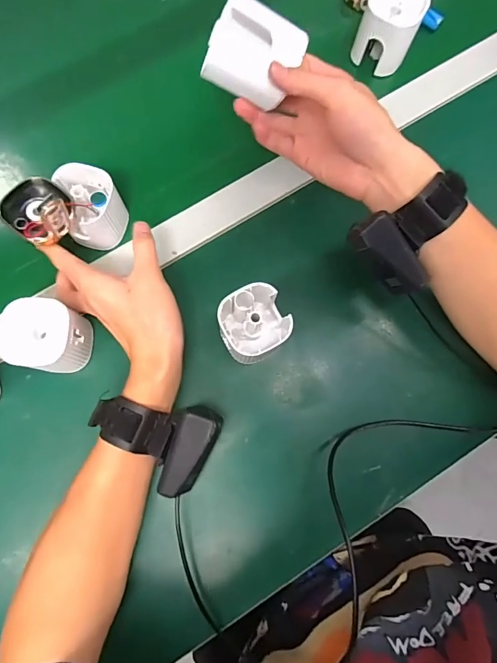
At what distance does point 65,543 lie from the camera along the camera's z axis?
292 mm

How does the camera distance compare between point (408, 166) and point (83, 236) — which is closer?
point (408, 166)

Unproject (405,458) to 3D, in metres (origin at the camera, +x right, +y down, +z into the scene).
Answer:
(0.141, 0.114, 0.379)

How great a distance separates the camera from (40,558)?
0.290m

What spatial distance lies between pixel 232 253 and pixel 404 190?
16.7 cm

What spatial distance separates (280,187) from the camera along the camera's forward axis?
415mm

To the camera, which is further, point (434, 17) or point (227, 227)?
point (434, 17)

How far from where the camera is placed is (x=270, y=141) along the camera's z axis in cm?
34.4

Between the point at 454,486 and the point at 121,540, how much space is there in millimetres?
1123

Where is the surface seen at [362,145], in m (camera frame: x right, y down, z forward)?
(0.084, -0.137, 0.303)

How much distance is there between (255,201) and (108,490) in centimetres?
29.3

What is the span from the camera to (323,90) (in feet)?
0.961

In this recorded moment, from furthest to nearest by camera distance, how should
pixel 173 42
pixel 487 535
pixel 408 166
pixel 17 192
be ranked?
pixel 487 535 → pixel 173 42 → pixel 17 192 → pixel 408 166

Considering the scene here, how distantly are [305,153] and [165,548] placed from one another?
0.369m

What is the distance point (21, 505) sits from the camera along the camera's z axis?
36.0 cm

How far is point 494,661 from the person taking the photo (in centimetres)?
22.1

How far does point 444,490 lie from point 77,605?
114.2cm

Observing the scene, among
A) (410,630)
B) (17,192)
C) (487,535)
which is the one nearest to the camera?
(410,630)

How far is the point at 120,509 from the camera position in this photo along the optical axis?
1.004ft

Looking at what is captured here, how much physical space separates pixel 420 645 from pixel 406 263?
0.253 meters

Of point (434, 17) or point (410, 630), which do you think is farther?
point (434, 17)

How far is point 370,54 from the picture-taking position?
0.456m

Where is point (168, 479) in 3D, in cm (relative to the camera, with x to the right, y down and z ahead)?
(-6.0, 11.1, 30.9)
